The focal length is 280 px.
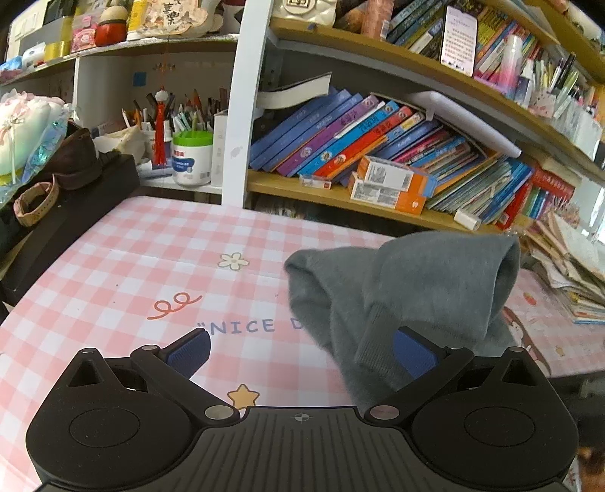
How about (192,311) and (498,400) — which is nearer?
(498,400)

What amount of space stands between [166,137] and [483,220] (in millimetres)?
771

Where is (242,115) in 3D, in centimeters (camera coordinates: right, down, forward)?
(-9.3, -22.6, 39.0)

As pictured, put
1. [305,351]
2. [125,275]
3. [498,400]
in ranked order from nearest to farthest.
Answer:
1. [498,400]
2. [305,351]
3. [125,275]

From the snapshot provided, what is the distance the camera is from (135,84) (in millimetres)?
578

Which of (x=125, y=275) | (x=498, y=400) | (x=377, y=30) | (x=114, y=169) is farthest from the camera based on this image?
(x=114, y=169)

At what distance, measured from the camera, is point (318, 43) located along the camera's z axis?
40.0 centimetres

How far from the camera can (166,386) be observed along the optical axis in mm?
68

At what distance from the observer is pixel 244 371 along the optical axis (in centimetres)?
23.1

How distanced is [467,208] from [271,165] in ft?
1.452

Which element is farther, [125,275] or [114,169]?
[114,169]

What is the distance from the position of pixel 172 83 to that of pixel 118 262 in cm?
56.6

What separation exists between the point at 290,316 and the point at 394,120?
413 mm

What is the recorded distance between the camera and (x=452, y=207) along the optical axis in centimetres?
55.3

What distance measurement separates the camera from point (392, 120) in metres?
0.469

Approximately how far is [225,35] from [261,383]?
525 millimetres

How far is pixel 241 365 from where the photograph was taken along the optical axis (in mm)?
235

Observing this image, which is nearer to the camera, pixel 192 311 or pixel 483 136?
pixel 192 311

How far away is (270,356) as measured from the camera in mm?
250

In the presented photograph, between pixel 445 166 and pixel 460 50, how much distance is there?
24.9cm

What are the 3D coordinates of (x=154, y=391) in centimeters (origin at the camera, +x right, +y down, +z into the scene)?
(-4.5, 3.9, 7.0)

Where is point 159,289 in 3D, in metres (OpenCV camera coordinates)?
(-0.162, 0.031, 0.288)

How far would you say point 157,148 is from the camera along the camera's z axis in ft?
1.442
